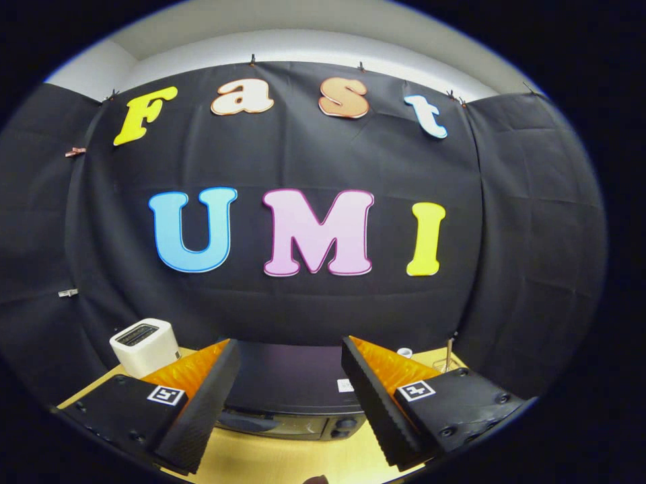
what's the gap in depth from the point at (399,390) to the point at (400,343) Roughly 79.2cm.
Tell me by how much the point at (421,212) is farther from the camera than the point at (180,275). Roughly 13.4cm.
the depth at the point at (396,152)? Roughly 78.9cm.
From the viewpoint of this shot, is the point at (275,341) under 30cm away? No.
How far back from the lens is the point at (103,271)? Roughly 61.0cm.
